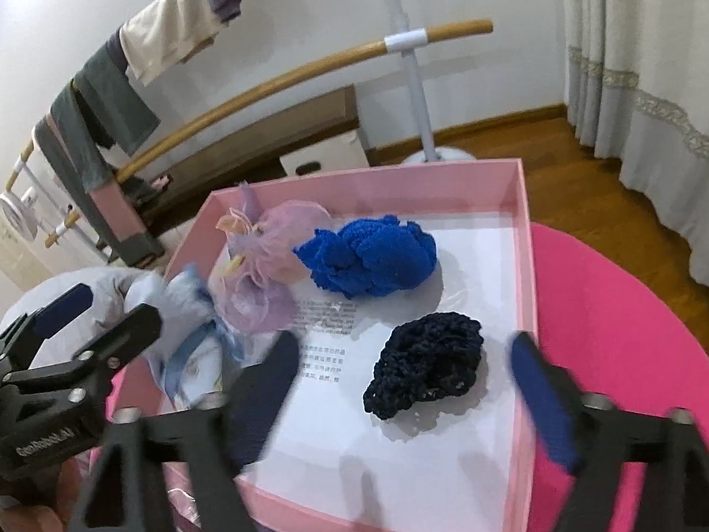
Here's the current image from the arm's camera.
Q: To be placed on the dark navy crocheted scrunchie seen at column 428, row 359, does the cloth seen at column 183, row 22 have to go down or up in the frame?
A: down
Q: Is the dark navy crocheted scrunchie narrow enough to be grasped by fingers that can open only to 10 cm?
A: yes
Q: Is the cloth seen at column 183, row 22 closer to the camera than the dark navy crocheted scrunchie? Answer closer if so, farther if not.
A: farther
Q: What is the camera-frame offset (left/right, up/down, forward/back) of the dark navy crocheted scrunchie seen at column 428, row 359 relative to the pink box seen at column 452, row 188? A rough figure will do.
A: left by 2 cm; down by 10 cm; back by 8 cm
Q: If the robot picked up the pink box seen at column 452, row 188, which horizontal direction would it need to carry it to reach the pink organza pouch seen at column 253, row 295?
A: left
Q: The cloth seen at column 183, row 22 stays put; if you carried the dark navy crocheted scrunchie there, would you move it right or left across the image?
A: left
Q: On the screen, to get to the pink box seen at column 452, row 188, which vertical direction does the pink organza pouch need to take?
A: up
